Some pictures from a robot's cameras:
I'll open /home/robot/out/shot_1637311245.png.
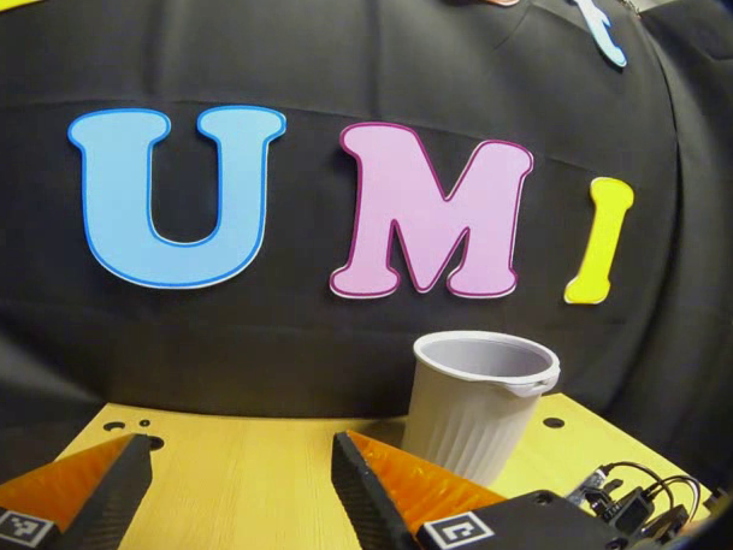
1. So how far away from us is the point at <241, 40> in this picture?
0.439 meters from the camera.
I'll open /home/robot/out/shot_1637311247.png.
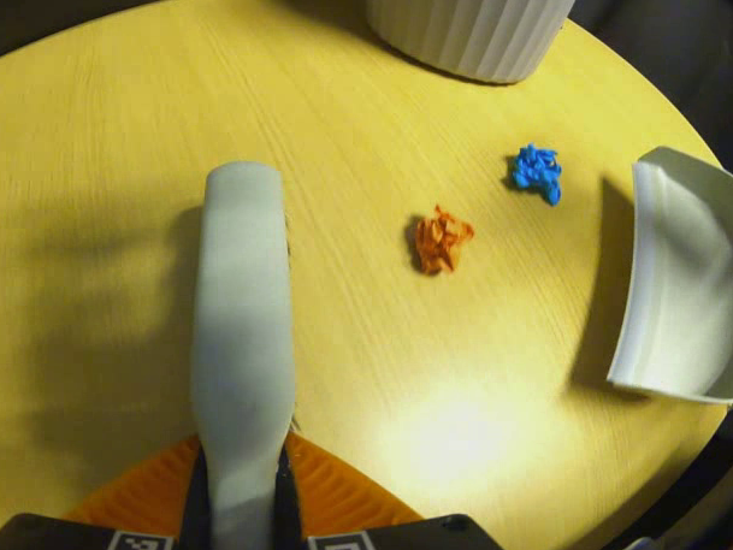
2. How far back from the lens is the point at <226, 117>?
Somewhere near 0.217 meters.
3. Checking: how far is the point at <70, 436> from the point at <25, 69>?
approx 0.357 meters
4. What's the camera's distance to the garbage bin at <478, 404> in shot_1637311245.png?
Its depth is about 0.466 meters.
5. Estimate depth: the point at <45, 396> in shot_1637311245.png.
0.465 meters or so.
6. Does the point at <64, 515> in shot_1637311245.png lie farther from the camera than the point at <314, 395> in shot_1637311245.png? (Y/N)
N
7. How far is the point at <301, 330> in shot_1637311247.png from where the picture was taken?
About 0.177 meters.
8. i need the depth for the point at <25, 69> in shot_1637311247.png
0.196 meters from the camera.
